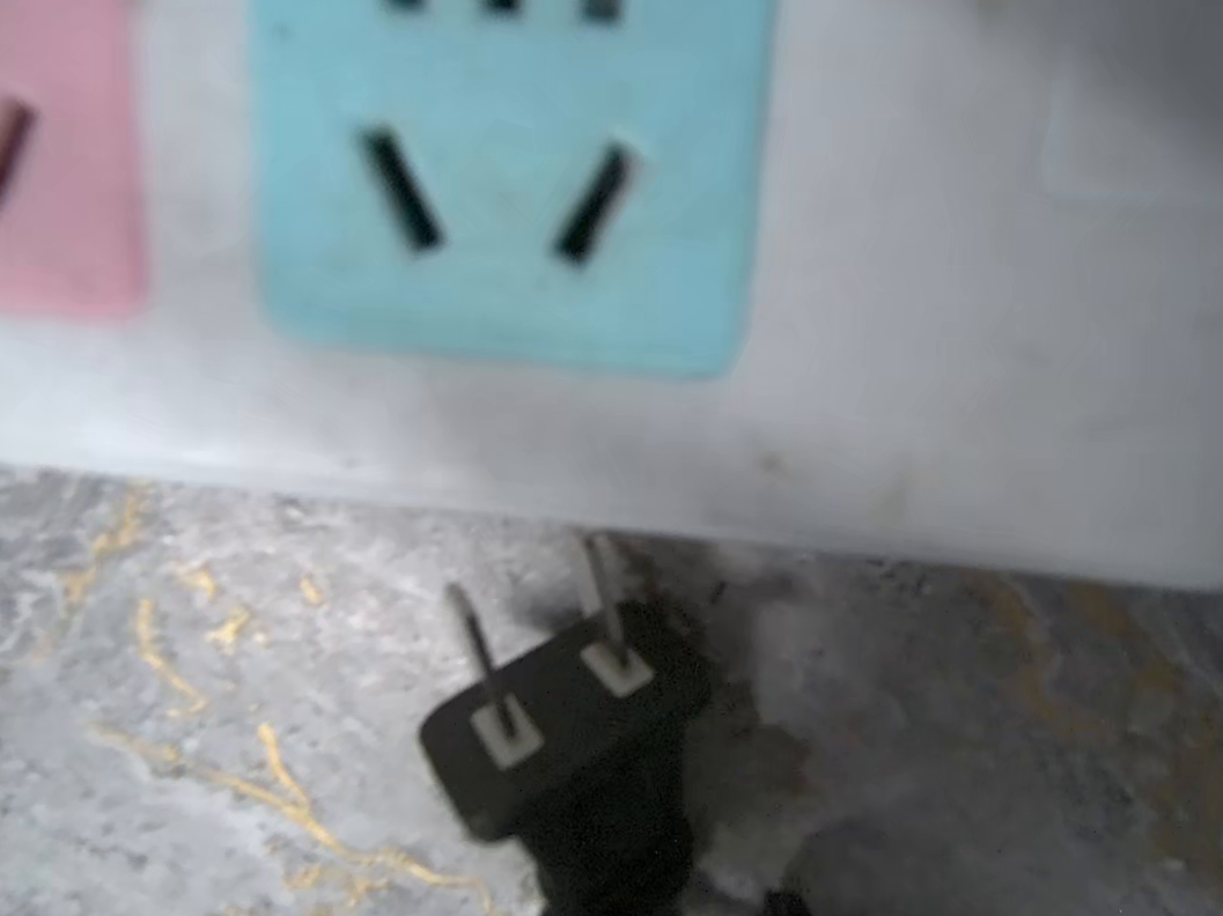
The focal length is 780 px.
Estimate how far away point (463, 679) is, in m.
0.095
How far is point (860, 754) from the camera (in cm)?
9.5
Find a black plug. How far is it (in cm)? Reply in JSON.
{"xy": [552, 750], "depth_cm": 7.8}
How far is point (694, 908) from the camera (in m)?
0.102
